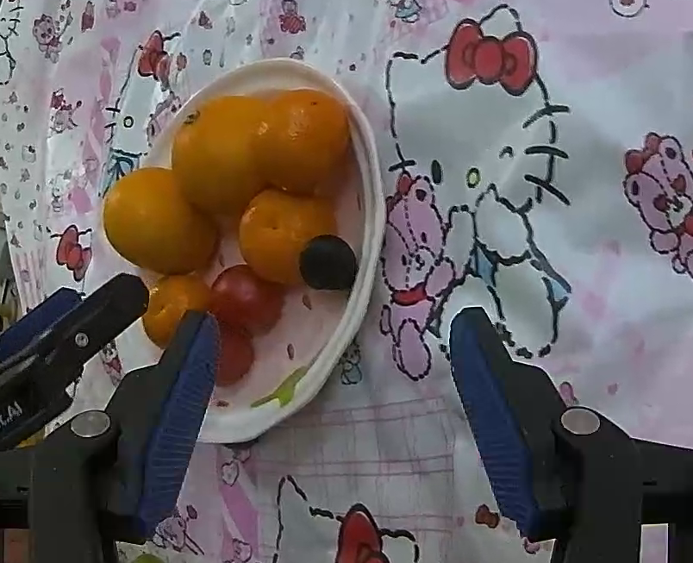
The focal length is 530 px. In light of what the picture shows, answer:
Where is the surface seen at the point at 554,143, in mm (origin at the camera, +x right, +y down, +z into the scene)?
(71, -44, 165)

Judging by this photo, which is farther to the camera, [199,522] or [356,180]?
[199,522]

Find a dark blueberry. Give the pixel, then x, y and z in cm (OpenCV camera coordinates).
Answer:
[328,262], at (-0.7, -0.8, 21.3)

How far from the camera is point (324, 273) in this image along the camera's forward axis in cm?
21.5

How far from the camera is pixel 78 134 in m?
0.400

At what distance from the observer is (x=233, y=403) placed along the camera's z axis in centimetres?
25.1

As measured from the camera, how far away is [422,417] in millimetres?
196

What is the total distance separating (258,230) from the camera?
0.232 metres

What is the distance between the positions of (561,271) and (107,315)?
6.32 inches

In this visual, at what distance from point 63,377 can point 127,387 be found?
0.086 meters

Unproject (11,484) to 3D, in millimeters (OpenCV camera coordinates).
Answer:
(-53, 35, 69)

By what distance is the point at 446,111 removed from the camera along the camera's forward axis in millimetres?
199

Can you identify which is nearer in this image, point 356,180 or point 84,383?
point 356,180

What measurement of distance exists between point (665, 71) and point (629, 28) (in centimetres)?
2.1

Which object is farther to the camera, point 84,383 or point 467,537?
point 84,383

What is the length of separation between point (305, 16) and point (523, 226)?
0.176 metres

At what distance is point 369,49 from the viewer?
9.10 inches

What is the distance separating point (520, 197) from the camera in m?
0.175
